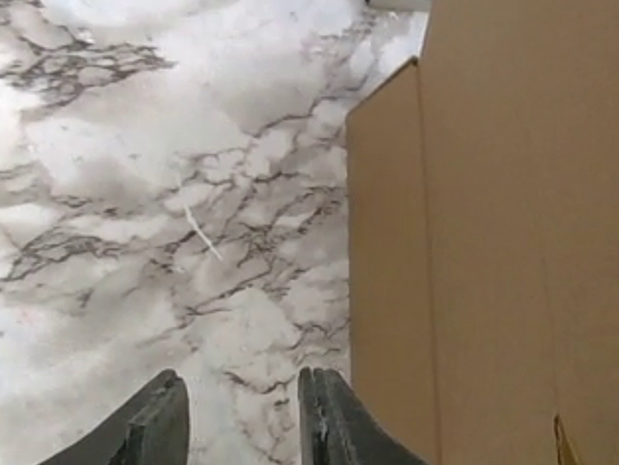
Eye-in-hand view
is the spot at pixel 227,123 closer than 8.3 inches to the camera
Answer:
nope
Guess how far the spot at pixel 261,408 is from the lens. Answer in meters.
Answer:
Looks like 0.289 meters.
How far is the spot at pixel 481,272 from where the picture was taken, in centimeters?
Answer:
Around 23.8 centimeters.
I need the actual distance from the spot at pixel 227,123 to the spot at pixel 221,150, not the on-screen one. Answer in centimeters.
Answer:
Looks like 1.4 centimeters.
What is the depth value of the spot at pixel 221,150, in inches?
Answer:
The spot at pixel 221,150 sits about 12.8 inches away.
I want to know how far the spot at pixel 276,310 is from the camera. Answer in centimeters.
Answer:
About 31.1 centimeters from the camera.
